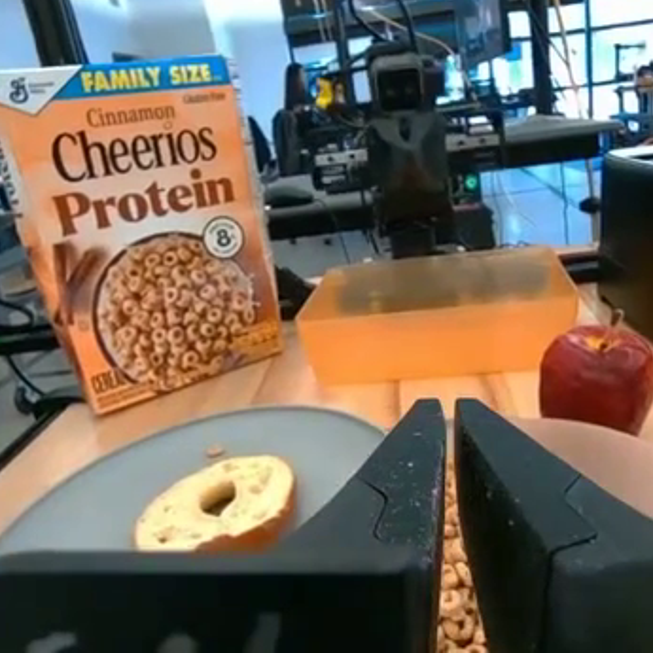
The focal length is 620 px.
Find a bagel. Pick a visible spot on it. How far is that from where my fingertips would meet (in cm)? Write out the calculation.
Where the fingertips would meet: pixel (453, 421), depth ≈ 10.9 cm
Bagel: pixel (224, 510), depth ≈ 38.5 cm
Forward = object depth − fingertip depth = 38.5 − 10.9 = 27.6 cm
Right of the fingertips ≈ -11.7 cm
Down from the fingertips ≈ 10.3 cm
Distance = √(forward² + right² + down²) = √(27.6² + (-11.7)² + 10.3²) = 31.7 cm
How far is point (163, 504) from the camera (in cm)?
37.3
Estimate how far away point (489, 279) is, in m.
0.704
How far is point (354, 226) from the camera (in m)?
1.197
